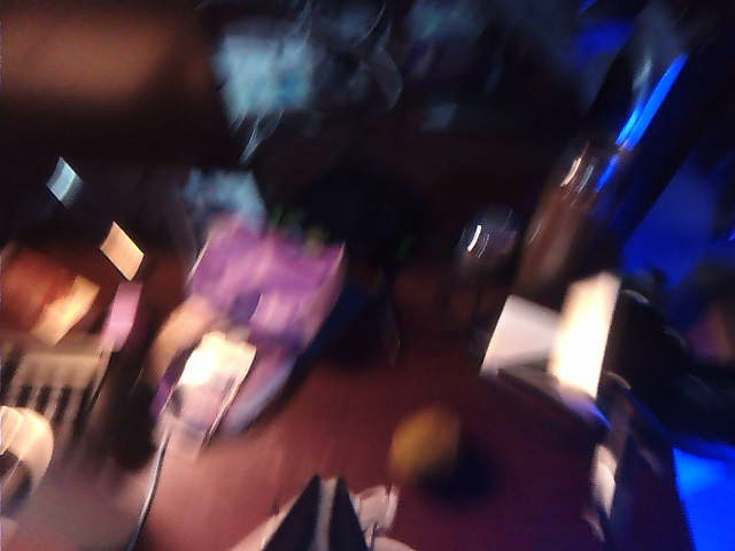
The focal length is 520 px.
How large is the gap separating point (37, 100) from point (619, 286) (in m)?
0.492

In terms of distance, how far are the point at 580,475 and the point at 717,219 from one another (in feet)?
4.915

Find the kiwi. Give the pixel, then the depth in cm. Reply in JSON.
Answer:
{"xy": [424, 443], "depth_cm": 52.0}

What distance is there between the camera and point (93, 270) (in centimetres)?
62.4

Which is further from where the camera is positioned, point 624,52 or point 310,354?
point 624,52

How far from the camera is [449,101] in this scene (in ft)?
2.715

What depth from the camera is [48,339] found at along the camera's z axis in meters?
0.551

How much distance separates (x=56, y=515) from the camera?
14.71 inches

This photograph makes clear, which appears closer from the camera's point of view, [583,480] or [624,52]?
[583,480]

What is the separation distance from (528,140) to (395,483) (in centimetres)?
53.8

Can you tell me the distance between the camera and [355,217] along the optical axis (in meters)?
0.646

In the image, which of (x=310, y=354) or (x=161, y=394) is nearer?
(x=161, y=394)

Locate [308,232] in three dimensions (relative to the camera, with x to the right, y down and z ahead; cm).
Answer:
(-8.5, -5.4, 63.9)

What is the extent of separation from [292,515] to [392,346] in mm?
500

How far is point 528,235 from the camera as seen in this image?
0.575m

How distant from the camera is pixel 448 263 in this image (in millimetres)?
649

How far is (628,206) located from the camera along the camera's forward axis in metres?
0.879

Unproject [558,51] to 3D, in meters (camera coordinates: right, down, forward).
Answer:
(0.224, -0.278, 0.646)
